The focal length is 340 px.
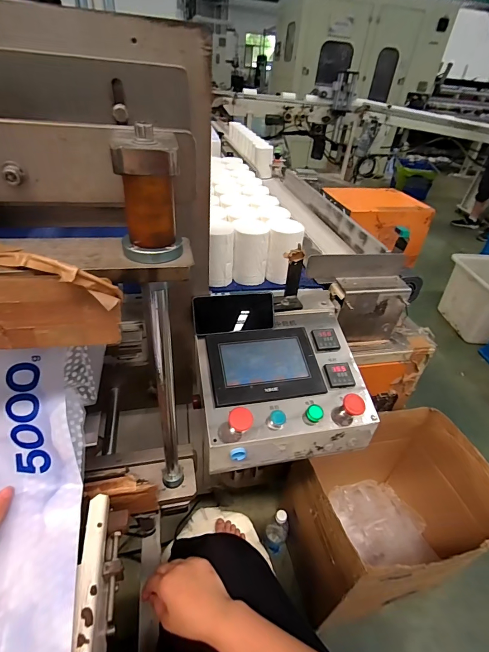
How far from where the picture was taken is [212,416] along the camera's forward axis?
1.883ft

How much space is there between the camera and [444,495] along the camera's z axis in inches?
42.55

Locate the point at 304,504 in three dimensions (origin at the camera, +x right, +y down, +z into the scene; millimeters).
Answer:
(169, 497, 946)

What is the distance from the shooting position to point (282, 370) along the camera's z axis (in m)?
0.641

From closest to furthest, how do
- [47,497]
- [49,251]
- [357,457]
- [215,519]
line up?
[49,251] → [47,497] → [215,519] → [357,457]

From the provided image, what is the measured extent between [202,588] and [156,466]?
198 mm

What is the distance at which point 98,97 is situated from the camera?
1.445 feet

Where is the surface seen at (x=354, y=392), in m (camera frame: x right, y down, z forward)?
(0.203, 0.122, 0.625)

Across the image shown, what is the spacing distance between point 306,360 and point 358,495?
891mm

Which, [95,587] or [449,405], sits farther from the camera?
[449,405]

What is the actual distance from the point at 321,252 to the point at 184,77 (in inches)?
24.99

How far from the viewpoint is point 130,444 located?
83.3 cm

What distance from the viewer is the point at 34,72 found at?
1.375 feet

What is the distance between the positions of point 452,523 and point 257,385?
930 millimetres

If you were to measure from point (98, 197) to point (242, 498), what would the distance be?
126.1 centimetres

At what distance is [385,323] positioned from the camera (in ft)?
2.843

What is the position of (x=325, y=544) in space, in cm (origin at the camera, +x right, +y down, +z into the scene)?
(20.1, 54.0, 84.0)

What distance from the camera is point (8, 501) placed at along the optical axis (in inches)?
15.34

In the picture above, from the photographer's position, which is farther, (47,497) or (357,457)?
(357,457)

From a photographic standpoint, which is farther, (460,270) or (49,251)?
(460,270)

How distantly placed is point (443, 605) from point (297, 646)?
1.082 m

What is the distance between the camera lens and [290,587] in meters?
1.081

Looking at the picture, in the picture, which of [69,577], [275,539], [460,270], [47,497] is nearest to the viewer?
[69,577]
